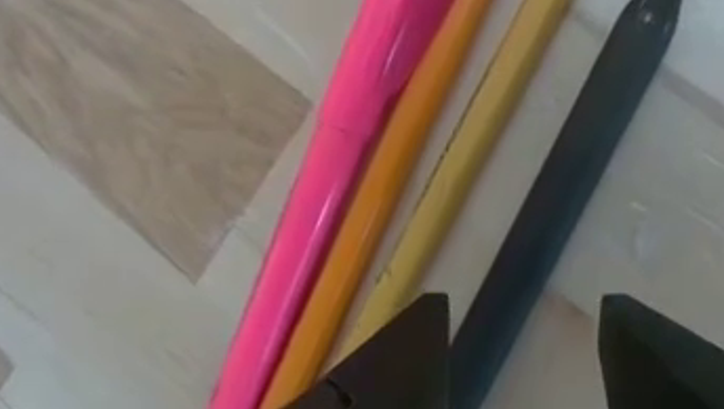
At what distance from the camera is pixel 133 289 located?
0.514ft

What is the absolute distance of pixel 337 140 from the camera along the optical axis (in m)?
0.131

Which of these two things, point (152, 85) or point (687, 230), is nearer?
point (687, 230)

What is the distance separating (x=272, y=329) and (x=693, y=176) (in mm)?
84

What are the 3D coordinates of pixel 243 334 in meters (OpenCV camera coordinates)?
(-0.023, 0.026, 0.140)

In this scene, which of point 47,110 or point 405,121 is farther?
point 47,110

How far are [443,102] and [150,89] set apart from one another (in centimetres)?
6.6

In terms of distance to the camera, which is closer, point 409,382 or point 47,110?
point 409,382

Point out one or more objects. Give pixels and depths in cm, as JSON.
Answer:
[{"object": "orange pencil", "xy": [445, 51], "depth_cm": 12.6}, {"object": "black pen", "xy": [565, 199], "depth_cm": 11.9}, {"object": "yellow pencil", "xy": [535, 51], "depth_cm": 12.2}, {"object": "pink marker", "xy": [375, 114], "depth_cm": 12.9}]

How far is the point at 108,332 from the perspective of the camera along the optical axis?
159 millimetres

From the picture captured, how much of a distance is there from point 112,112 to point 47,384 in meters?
0.064

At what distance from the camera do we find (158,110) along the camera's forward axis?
0.506 feet

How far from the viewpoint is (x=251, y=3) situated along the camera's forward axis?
146 millimetres

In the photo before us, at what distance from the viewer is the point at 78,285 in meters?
0.162

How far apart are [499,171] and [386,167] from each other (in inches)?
0.85

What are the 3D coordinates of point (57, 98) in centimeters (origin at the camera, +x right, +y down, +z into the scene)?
(-6.8, -2.4, 16.4)

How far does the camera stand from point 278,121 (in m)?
0.143

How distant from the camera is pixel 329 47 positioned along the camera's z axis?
139mm
